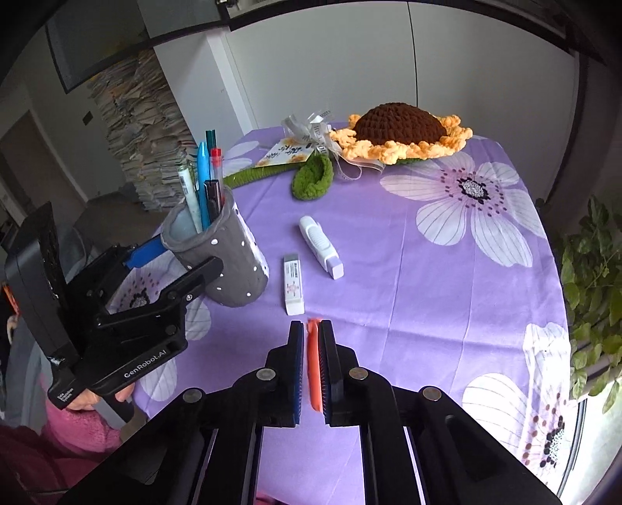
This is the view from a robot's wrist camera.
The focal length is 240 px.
delta depth pixel <266, 138> vs the white correction tape seen at <321, 247> in inches?

9.9

Depth estimate for the white eraser seen at <294, 289>, please. Use inches.

8.6

How far away from the viewer does the crocheted sunflower seen at <400, 132> sit in inches?

10.0

Could you estimate how far pixel <140, 405> is from the camera in inches?

7.0

From the camera, how far is pixel <130, 206> in inches?

65.0

